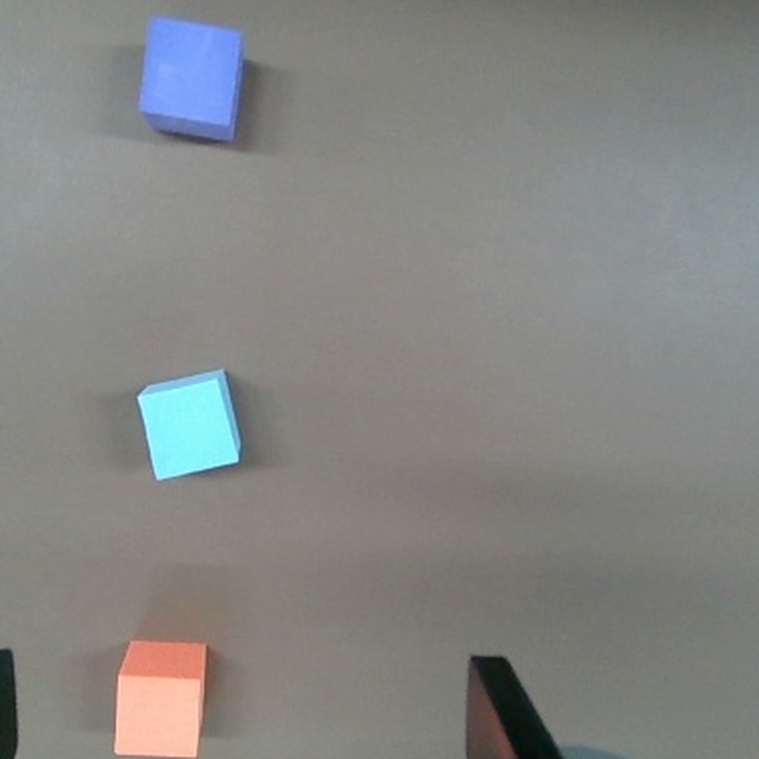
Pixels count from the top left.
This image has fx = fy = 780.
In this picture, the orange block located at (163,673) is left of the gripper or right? left
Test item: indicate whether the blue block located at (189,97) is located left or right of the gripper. left
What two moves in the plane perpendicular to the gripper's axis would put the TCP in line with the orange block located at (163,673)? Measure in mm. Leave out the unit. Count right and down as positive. -87, 198
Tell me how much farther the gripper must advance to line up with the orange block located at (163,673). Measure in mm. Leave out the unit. 394
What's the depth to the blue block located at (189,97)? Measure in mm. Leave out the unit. 507
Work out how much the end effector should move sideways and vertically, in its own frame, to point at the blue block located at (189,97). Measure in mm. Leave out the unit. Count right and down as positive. -58, -212
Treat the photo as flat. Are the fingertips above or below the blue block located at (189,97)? below
